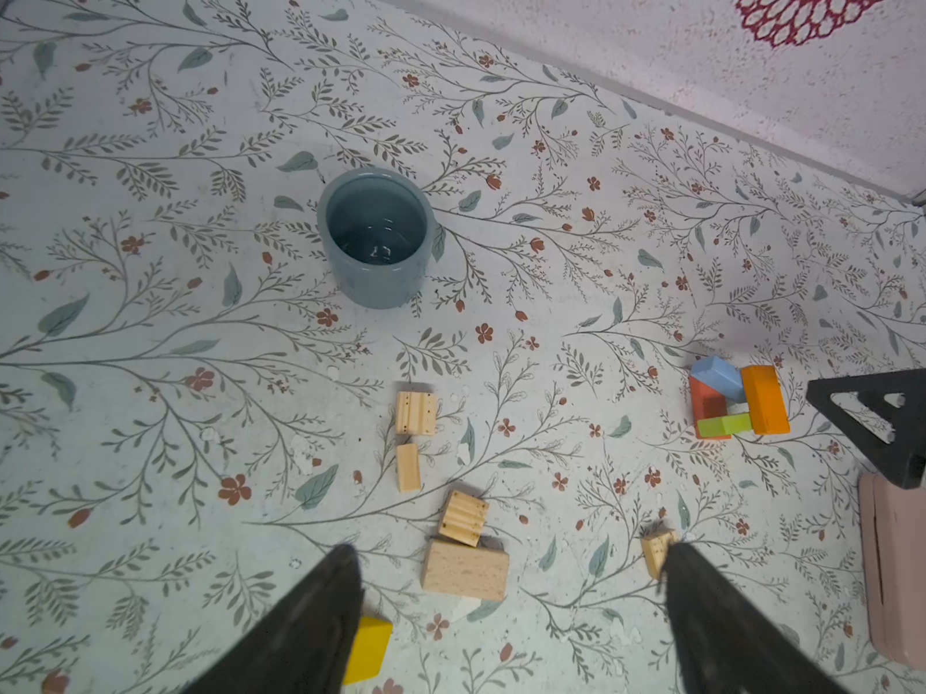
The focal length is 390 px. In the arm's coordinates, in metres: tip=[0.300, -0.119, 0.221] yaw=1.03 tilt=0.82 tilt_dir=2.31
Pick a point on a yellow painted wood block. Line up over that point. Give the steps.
Yellow painted wood block: pixel (366, 649)
Where the gripper would land: (426, 506)
Error right in the image: about -0.034 m
Error up in the image: about -0.079 m
Image right, in the arm's axes = (cos(yaw), sin(yaw)) = (cos(1.03), sin(1.03)) = (0.515, 0.857)
Image up, in the arm's axes = (-sin(yaw), cos(yaw)) = (-0.857, 0.515)
Move = error right * image right + error up * image up = -0.034 * (0.515, 0.857) + (-0.079) * (-0.857, 0.515) = (0.050, -0.070) m
New position = tip + move = (0.300, -0.119) + (0.050, -0.070) = (0.350, -0.189) m
Distance to move = sqrt(0.050^2 + (-0.070)^2) = 0.086 m
Already lined up (within 0.02 m)? 0.086 >= 0.02, so no
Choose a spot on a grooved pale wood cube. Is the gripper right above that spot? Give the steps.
Grooved pale wood cube: pixel (464, 516)
Where the gripper would land: (426, 506)
Error right in the image: about 0.027 m
Error up in the image: about -0.007 m
Image right, in the arm's axes = (cos(yaw), sin(yaw)) = (cos(1.03), sin(1.03)) = (0.515, 0.857)
Image up, in the arm's axes = (-sin(yaw), cos(yaw)) = (-0.857, 0.515)
Move = error right * image right + error up * image up = 0.027 * (0.515, 0.857) + (-0.007) * (-0.857, 0.515) = (0.020, 0.020) m
New position = tip + move = (0.300, -0.119) + (0.020, 0.020) = (0.320, -0.099) m
Distance to move = sqrt(0.020^2 + 0.020^2) = 0.028 m
Lined up (within 0.02 m)? 0.028 >= 0.02, so no
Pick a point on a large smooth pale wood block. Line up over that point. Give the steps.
Large smooth pale wood block: pixel (466, 567)
Where the gripper would land: (426, 506)
Error right in the image: about 0.029 m
Error up in the image: about -0.039 m
Image right, in the arm's axes = (cos(yaw), sin(yaw)) = (cos(1.03), sin(1.03)) = (0.515, 0.857)
Image up, in the arm's axes = (-sin(yaw), cos(yaw)) = (-0.857, 0.515)
Move = error right * image right + error up * image up = 0.029 * (0.515, 0.857) + (-0.039) * (-0.857, 0.515) = (0.048, 0.005) m
New position = tip + move = (0.300, -0.119) + (0.048, 0.005) = (0.348, -0.114) m
Distance to move = sqrt(0.048^2 + 0.005^2) = 0.048 m
Already lined up (within 0.02 m)? 0.048 >= 0.02, so no
